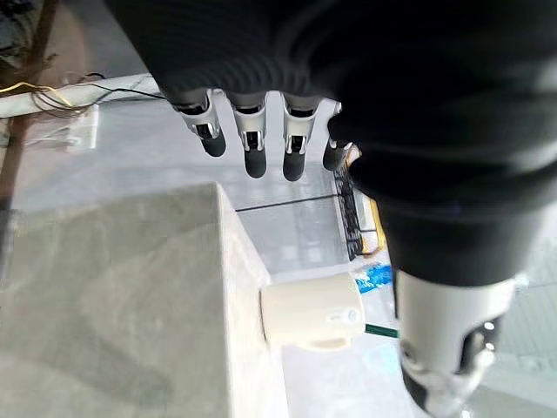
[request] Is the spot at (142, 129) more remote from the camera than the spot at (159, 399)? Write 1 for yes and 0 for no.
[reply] 1
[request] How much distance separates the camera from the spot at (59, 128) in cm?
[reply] 82 cm
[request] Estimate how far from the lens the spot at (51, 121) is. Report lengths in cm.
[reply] 83 cm
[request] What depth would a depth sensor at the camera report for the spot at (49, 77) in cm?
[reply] 86 cm
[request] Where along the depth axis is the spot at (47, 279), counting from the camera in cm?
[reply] 19 cm
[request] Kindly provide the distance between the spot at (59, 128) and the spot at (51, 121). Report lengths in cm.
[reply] 4 cm
